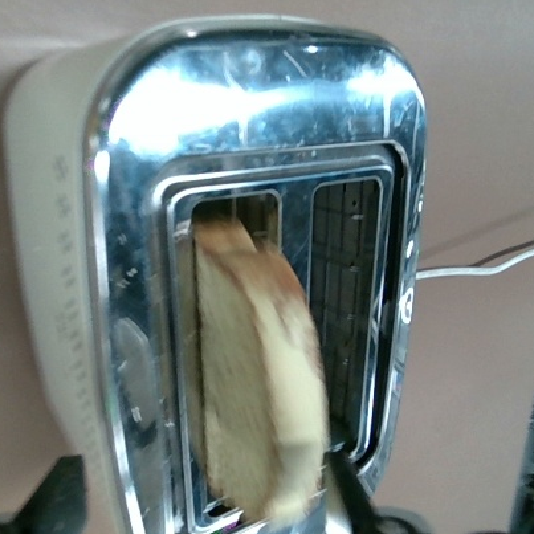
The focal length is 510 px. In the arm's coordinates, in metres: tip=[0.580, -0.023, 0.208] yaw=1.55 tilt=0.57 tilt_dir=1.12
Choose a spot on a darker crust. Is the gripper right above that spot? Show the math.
Darker crust: pixel (255, 376)
Spot straight below the gripper: (162, 419)
Gap right in the picture ~ 0.020 m
Gap up in the picture ~ 0.027 m
Picture right, in the arm's axes = (cos(yaw), sin(yaw)) = (cos(1.55), sin(1.55)) = (0.021, 1.000)
Picture up, in the arm's axes = (-sin(yaw), cos(yaw)) = (-1.000, 0.021)
Move = gap right * picture right + gap up * picture up = 0.020 * (0.021, 1.000) + 0.027 * (-1.000, 0.021) = (-0.027, 0.021) m
New position = tip + move = (0.580, -0.023) + (-0.027, 0.021) = (0.553, -0.002) m
Length of the move = sqrt((-0.027)**2 + 0.021**2) = 0.034 m
Lined up (within 0.02 m)? 0.034 >= 0.02, so no
